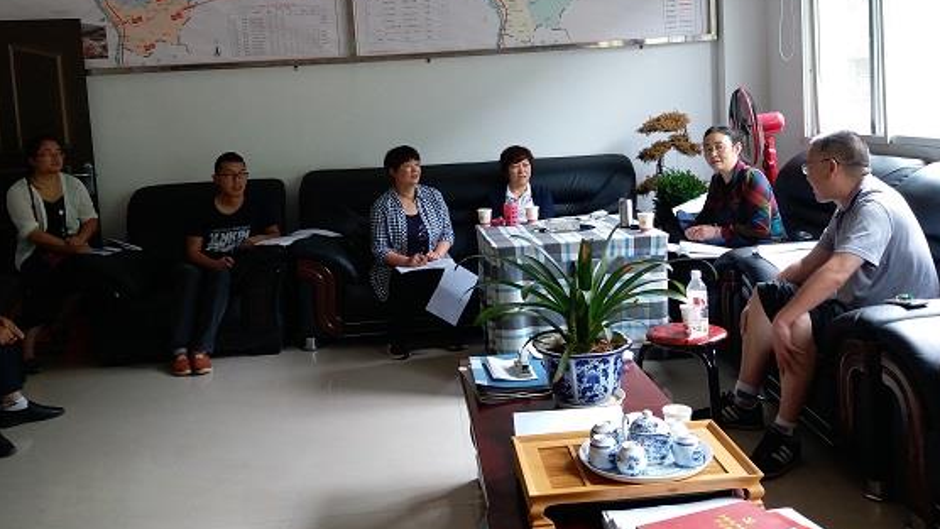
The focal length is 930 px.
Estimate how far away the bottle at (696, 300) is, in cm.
331.1
